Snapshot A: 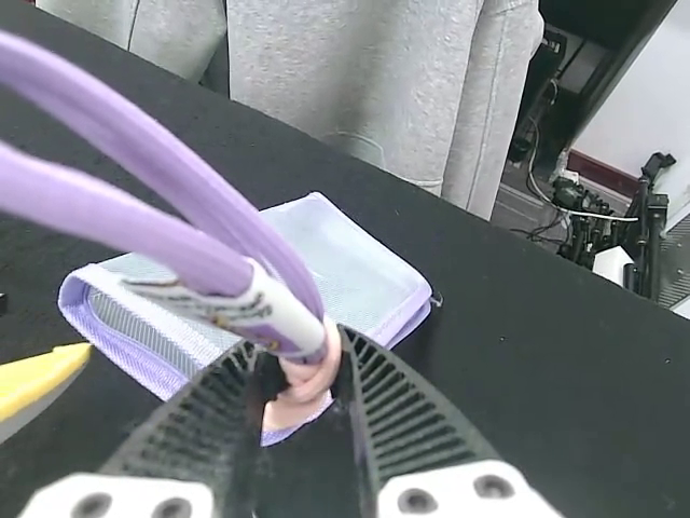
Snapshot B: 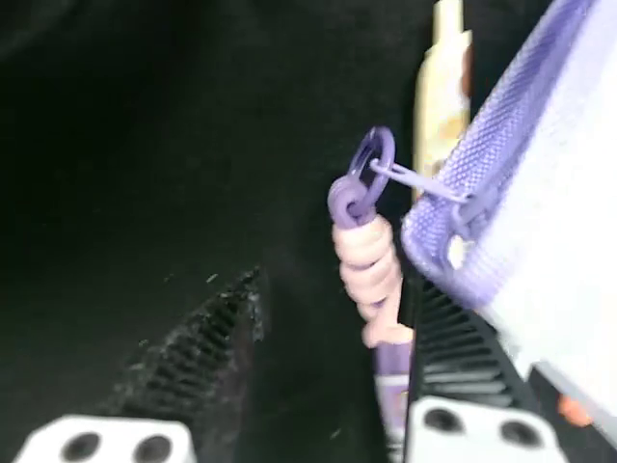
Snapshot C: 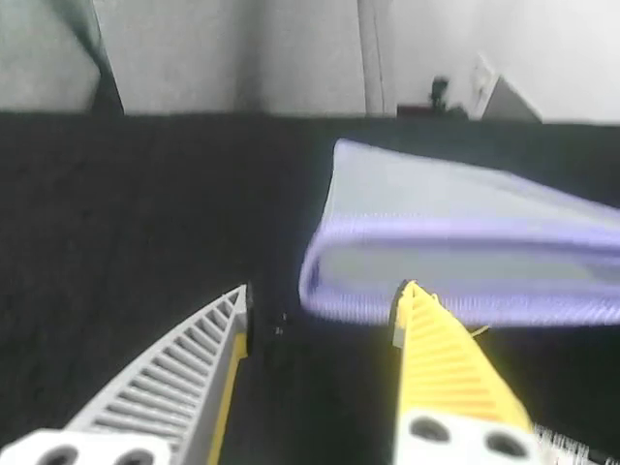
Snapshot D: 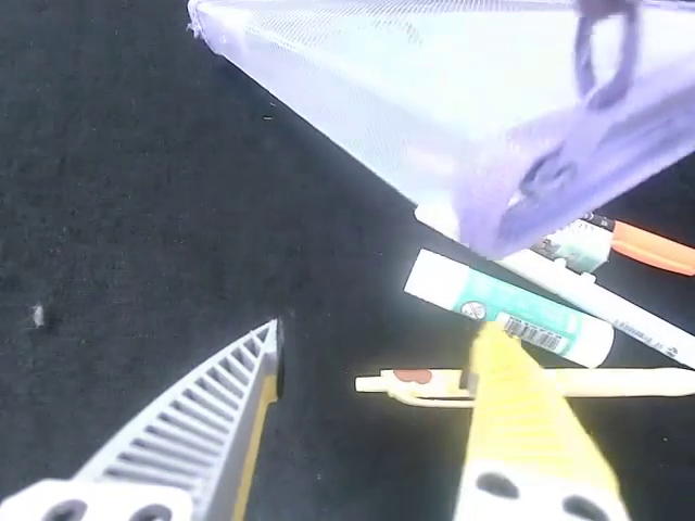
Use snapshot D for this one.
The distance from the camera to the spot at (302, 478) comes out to 190 millimetres.
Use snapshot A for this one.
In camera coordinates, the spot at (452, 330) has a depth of 340 millimetres.
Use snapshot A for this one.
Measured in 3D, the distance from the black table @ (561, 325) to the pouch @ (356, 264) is 156 millimetres.
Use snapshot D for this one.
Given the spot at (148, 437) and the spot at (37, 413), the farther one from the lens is the spot at (37, 413).
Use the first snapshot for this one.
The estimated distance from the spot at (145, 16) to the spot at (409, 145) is 373 millimetres.
